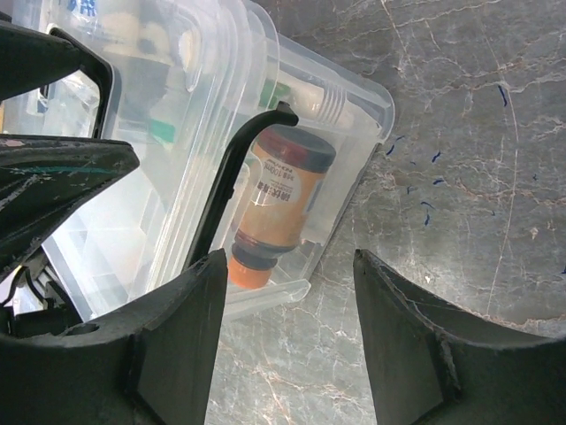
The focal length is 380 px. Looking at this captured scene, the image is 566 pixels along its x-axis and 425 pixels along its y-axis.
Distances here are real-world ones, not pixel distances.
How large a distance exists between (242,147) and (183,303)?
59 mm

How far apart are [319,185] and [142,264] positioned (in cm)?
10.1

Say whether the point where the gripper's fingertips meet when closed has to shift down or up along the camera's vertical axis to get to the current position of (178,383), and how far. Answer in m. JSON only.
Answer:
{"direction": "down", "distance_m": 0.022}

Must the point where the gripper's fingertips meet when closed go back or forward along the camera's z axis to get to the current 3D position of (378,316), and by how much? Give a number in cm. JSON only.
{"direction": "back", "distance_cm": 4.4}

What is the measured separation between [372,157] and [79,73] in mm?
164

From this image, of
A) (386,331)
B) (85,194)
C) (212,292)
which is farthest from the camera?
(85,194)

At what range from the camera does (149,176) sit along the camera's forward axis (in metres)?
0.157

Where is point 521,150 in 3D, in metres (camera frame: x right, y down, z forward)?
(0.113, -0.030, 0.178)

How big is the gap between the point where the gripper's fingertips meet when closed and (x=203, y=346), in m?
0.050

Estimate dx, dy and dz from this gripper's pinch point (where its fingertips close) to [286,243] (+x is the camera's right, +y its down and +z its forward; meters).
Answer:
(0.000, 0.000, 0.066)

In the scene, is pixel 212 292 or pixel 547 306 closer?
pixel 212 292

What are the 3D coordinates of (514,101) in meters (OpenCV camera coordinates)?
(0.111, -0.053, 0.180)

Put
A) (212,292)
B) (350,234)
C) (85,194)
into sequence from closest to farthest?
(212,292) < (85,194) < (350,234)

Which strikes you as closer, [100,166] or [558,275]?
[100,166]

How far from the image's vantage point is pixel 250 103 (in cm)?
13.0

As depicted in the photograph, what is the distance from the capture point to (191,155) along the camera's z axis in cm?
13.4

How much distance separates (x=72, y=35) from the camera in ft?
0.652

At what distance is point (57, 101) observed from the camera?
0.707 ft

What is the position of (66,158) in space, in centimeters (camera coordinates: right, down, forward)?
(-7.3, -1.8, 12.9)

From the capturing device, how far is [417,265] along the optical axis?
8.38 inches

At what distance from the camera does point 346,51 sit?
24.4cm

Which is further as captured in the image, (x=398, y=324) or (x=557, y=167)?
(x=557, y=167)

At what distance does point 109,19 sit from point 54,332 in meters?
0.479

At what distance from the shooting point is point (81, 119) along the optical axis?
7.66 inches

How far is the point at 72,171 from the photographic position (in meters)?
0.135

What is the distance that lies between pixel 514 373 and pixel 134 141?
0.523ft

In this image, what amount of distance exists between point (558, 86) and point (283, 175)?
0.434ft
